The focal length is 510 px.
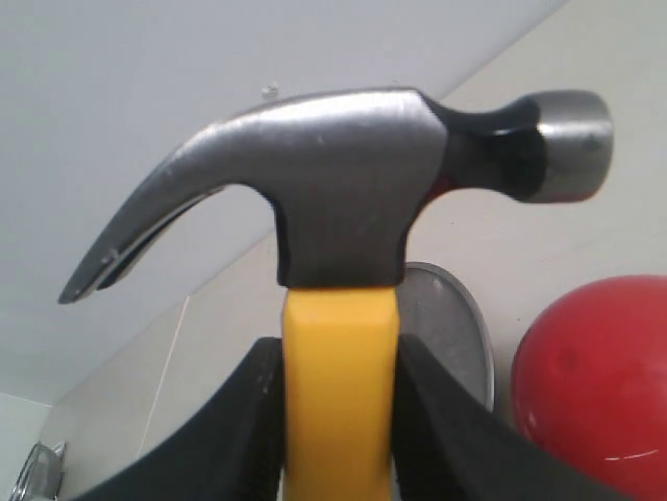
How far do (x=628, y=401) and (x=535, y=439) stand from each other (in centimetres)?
3.9

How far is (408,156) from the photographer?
0.088m

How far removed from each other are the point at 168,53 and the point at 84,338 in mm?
828

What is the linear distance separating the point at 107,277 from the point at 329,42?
40.4cm

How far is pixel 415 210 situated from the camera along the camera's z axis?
0.093 m

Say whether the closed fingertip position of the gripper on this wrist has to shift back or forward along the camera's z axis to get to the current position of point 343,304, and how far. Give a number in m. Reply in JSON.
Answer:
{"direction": "back", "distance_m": 0.022}

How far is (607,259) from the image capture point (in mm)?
268

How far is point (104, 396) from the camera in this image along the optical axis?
1.133m

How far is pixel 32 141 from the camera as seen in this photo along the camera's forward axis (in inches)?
24.18

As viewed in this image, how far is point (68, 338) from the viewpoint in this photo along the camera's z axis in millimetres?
1126

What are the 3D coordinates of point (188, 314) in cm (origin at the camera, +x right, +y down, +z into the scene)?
(-24.5, 14.4, 87.9)

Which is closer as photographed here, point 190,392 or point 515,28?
point 515,28

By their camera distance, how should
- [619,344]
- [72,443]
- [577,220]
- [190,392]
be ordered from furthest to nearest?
[72,443]
[190,392]
[577,220]
[619,344]

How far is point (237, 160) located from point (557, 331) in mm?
148

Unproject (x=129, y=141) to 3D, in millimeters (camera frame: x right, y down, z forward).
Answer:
(-235, -103, 601)

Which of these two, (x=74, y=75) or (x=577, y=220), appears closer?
(x=577, y=220)

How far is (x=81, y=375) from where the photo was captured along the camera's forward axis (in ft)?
4.458

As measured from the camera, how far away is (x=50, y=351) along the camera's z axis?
1.204 metres

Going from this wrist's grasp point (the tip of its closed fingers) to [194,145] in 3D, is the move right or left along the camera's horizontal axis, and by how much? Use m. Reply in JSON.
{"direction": "left", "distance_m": 0.026}

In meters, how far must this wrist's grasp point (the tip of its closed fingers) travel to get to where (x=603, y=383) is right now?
0.102

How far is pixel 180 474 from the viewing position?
6.6 centimetres

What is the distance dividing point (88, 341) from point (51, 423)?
68.0cm

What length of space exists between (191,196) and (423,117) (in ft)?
0.143

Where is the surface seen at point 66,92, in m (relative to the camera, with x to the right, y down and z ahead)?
(-0.280, -0.145, 0.546)

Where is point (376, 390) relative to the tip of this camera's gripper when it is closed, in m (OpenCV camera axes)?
(0.007, -0.003, -0.023)

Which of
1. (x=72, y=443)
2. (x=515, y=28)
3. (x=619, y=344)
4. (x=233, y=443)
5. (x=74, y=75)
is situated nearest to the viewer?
(x=233, y=443)

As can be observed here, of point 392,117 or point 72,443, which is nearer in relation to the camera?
point 392,117
